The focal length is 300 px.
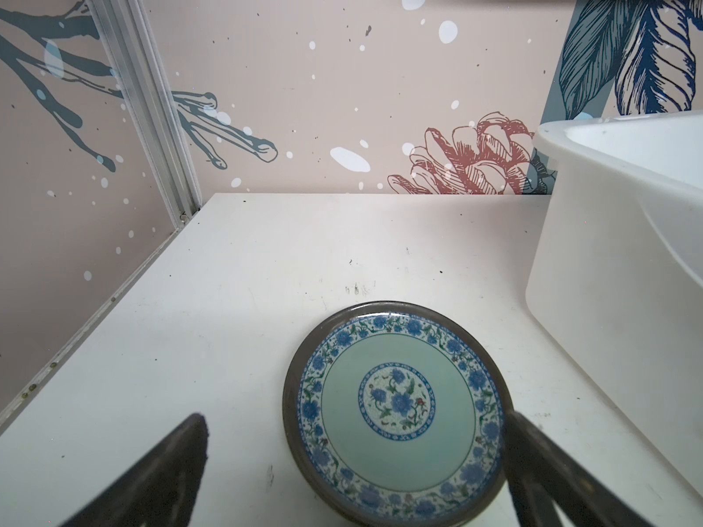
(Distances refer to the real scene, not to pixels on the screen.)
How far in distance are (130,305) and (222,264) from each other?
9.2 cm

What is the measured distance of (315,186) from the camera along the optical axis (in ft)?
1.588

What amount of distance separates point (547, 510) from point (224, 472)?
0.175 meters

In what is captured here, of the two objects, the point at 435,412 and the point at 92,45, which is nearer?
the point at 435,412

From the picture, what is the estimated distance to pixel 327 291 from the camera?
30.3 cm

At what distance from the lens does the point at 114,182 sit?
0.368 m

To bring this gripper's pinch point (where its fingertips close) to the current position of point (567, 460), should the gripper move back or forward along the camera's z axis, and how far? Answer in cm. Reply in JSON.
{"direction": "back", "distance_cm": 2.2}

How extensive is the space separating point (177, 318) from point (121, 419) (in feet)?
0.291

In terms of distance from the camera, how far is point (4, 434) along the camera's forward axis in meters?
0.201

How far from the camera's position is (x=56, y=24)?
0.294m

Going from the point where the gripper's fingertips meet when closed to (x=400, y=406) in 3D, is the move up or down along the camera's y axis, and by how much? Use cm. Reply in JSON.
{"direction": "down", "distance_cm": 4.4}

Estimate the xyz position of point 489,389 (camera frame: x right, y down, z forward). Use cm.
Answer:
(9.6, 8.2, 20.7)

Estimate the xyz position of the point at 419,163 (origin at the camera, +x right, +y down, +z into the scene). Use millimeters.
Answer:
(106, -147, 461)

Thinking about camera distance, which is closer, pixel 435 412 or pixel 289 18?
pixel 435 412

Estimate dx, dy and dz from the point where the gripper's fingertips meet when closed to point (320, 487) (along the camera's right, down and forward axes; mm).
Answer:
(-17, 64, 68)

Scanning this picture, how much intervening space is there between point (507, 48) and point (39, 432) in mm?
582

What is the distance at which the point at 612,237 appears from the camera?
170 millimetres

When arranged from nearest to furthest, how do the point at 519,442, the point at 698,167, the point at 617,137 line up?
the point at 519,442
the point at 617,137
the point at 698,167

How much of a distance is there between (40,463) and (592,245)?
0.367 m

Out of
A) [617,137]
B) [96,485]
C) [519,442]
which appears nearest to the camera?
[519,442]

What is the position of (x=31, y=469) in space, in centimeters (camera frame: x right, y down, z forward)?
(-19.6, 11.8, 18.5)

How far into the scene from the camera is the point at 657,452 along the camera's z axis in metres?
0.182

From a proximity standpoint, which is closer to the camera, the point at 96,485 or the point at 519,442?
the point at 519,442

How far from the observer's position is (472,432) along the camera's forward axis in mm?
192

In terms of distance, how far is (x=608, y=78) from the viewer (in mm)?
397

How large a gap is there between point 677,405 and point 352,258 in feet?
0.871

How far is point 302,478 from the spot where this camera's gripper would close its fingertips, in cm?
11.4
